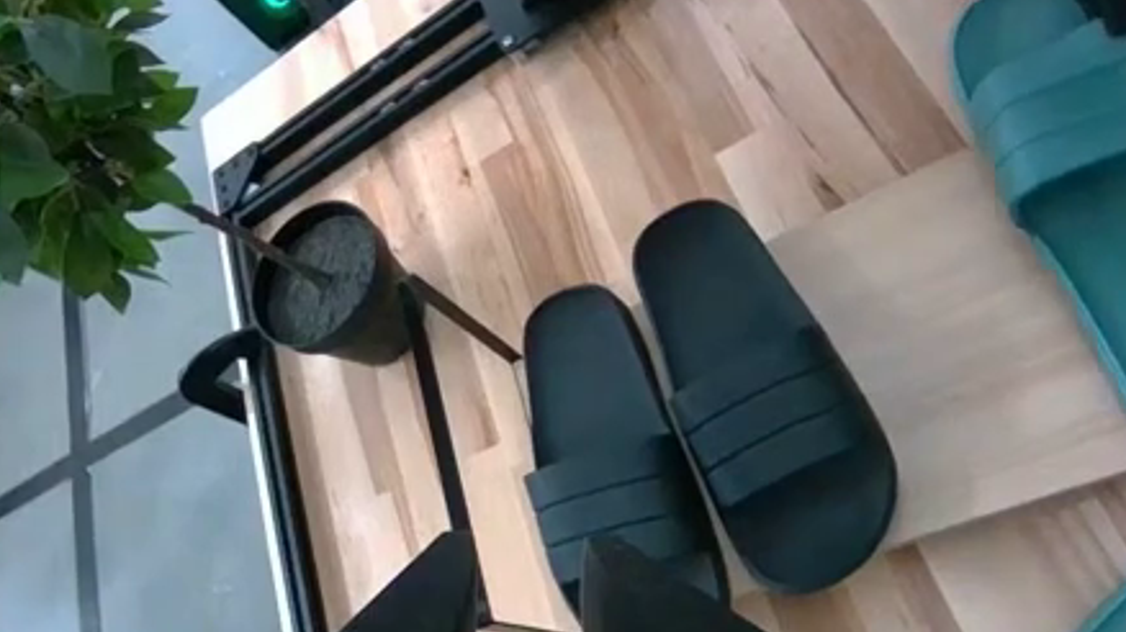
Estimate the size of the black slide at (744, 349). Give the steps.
Actual span: about 23.9 cm
Edge pixels: (679, 206), (846, 574)
Span in pixels = sqrt((846 - 679)^2 + (574 - 206)^2) = 404 px
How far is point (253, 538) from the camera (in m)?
1.920
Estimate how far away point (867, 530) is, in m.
0.425
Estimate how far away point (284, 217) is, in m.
0.826
